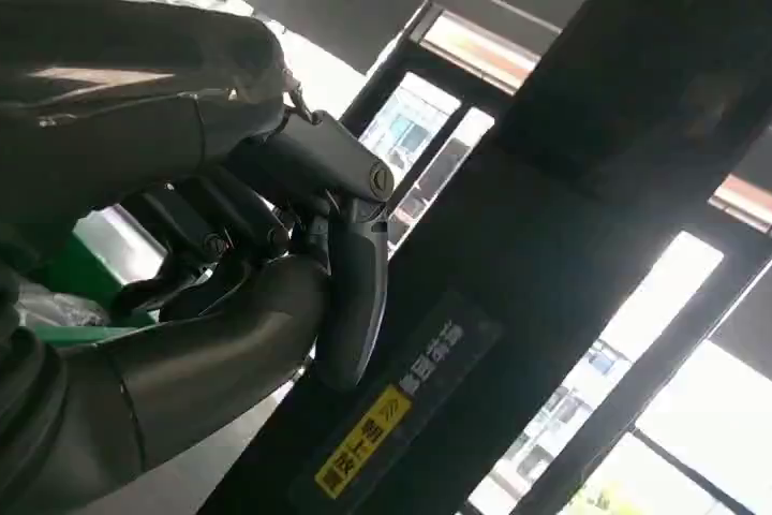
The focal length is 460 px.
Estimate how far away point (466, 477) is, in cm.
36.8
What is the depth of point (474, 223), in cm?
39.8
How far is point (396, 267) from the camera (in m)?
0.408
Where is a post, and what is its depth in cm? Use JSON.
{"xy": [542, 269], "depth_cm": 37.9}
